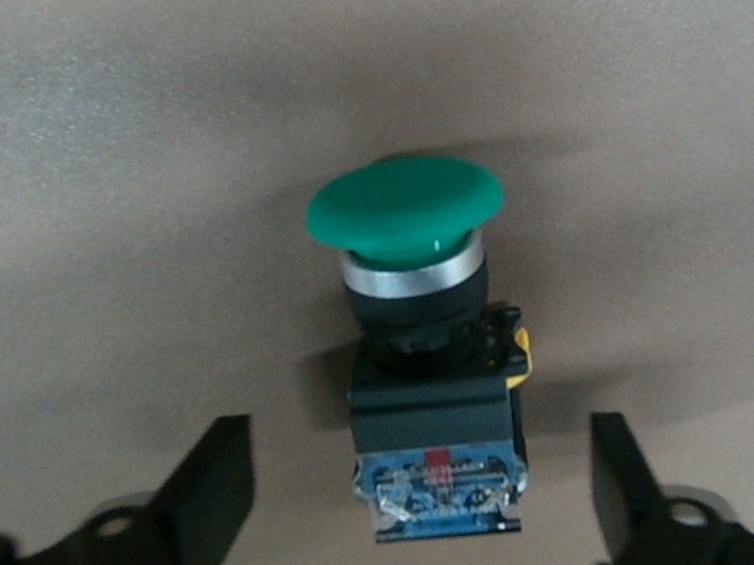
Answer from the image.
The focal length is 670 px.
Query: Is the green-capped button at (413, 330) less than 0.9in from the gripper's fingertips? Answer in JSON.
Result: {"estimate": false}
